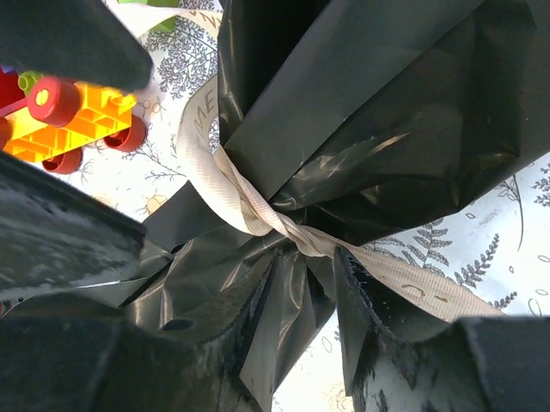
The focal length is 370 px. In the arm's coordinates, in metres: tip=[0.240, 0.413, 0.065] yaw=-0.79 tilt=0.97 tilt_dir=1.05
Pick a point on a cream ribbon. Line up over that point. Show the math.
Cream ribbon: at (227, 192)
Going straight down, the gripper lands at: (308, 255)
Offset right in the picture ≈ -0.021 m
Offset up in the picture ≈ 0.024 m
Picture right, in the arm's axes = (cos(yaw), sin(yaw)) = (cos(-0.79), sin(-0.79)) = (0.704, -0.710)
Picture up, in the arm's axes = (-sin(yaw), cos(yaw)) = (0.710, 0.704)
Move = offset right · picture right + offset up · picture up = -0.021 · (0.704, -0.710) + 0.024 · (0.710, 0.704) = (0.002, 0.032) m
Target = tip + move = (0.240, 0.413) + (0.002, 0.032) = (0.242, 0.445) m
Length of the move = √(0.002² + 0.032²) = 0.032 m
Already lined up (within 0.02 m)? 0.032 ≥ 0.02, so no
